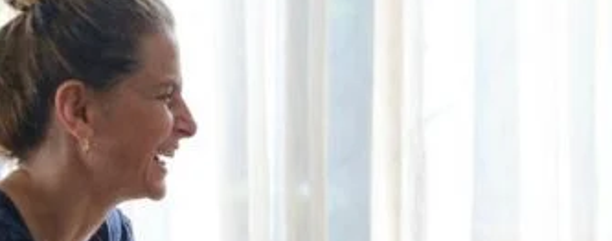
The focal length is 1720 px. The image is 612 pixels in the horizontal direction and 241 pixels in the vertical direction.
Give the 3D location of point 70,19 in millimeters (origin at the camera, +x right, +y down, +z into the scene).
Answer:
(-268, -115, 2012)

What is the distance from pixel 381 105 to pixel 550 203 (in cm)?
34

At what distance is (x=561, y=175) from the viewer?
2.94 metres

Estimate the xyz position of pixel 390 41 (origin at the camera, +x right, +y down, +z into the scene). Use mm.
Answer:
(145, -136, 2962)

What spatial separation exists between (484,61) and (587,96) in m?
0.19

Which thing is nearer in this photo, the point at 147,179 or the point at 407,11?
the point at 147,179

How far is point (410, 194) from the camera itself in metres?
2.96

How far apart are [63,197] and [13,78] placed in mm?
150

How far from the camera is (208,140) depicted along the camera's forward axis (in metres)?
3.02

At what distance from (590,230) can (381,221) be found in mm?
364

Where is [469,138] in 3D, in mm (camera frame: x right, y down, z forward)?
(284, 32, 2985)

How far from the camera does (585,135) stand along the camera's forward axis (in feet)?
9.63

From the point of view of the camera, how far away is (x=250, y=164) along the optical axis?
2980 millimetres

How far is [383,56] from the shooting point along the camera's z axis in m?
2.96

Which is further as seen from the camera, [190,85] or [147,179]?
[190,85]

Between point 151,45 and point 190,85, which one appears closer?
point 151,45

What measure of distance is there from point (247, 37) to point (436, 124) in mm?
357

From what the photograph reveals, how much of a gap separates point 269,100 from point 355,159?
0.19 meters

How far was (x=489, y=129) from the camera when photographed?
2.97 m

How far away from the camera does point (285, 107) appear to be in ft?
9.73

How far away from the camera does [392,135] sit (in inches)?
117
